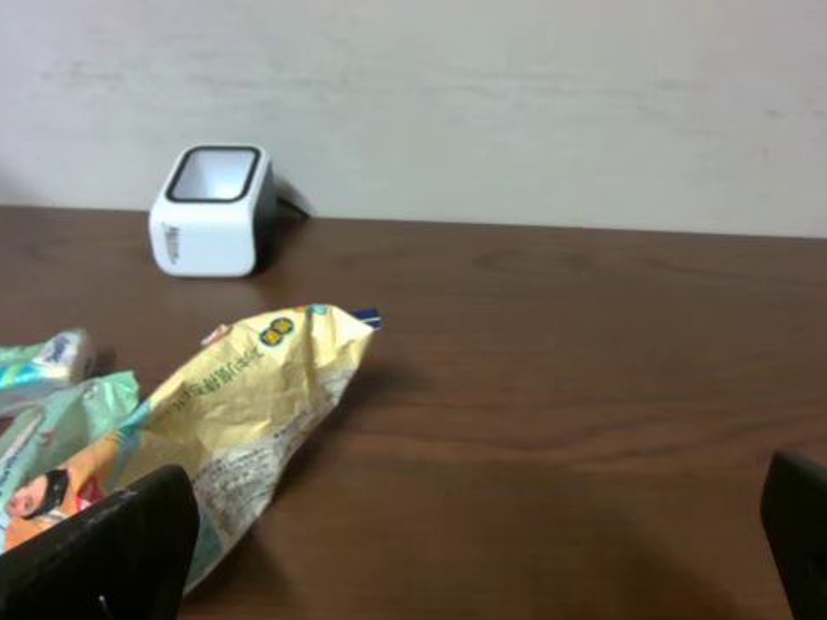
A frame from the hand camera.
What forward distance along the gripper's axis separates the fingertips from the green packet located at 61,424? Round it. 0.15m
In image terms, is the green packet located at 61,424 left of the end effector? yes
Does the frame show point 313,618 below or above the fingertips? below
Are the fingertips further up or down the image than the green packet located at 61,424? down
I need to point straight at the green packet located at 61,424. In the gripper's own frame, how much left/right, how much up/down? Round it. left: 0.20m, down: 0.10m
